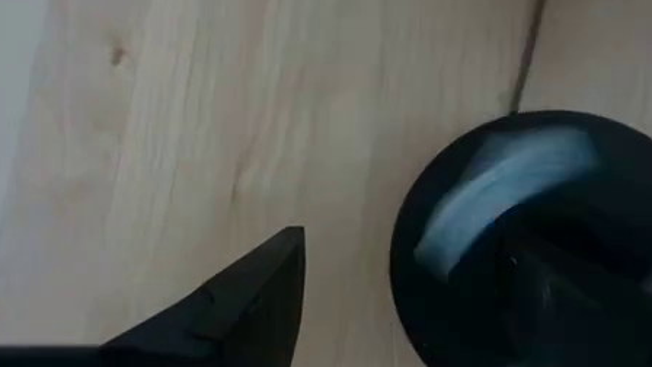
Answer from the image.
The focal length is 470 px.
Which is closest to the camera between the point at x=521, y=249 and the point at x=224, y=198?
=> the point at x=521, y=249
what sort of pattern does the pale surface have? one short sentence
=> it has a light wood grain with a small dark knot.
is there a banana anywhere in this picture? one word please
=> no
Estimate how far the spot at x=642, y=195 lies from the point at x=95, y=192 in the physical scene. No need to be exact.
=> 16 cm
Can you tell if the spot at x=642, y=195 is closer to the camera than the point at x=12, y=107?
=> yep
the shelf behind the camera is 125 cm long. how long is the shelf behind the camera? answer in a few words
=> 125 cm
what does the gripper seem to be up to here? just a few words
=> maybe moving something around on a table
